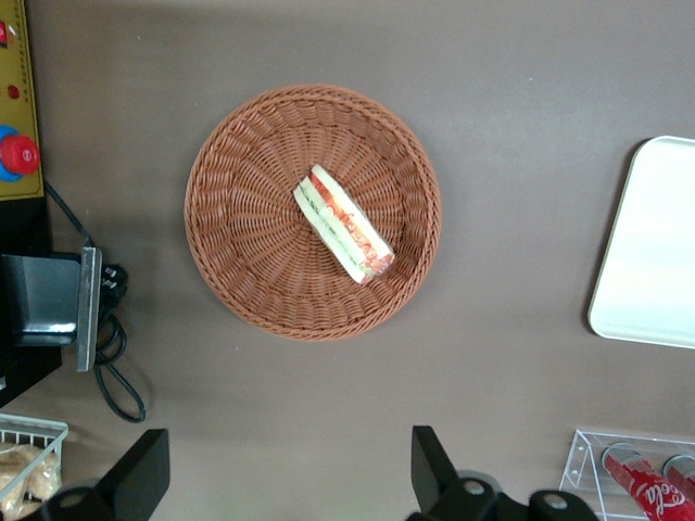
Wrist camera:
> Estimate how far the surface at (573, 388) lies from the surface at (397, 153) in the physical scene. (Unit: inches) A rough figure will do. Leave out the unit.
16
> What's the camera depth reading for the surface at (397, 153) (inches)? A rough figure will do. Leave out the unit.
19
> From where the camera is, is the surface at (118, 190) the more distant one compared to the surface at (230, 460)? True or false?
False.
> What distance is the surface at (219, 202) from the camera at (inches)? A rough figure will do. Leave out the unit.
20
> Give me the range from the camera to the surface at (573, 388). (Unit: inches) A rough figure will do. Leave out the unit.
23
